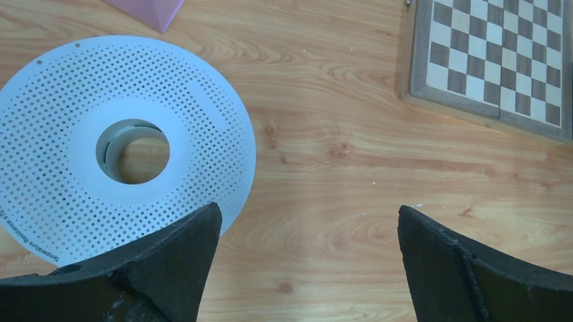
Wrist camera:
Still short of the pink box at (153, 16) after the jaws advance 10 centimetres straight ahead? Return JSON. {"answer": true}
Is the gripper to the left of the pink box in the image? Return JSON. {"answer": false}
